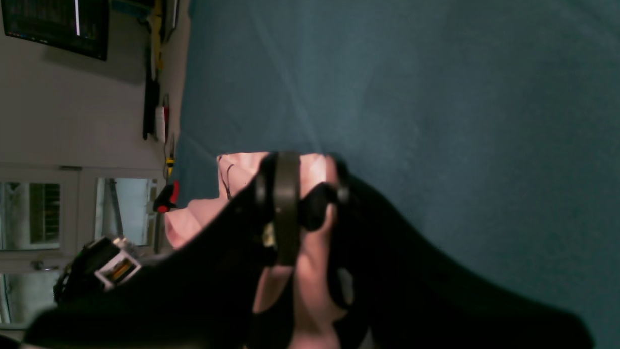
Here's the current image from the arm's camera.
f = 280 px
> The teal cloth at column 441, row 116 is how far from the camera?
131 mm.
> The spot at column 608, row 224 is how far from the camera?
86 mm.
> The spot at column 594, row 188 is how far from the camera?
89 mm.
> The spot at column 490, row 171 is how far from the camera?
113 mm.
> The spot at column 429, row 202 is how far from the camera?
136 mm.
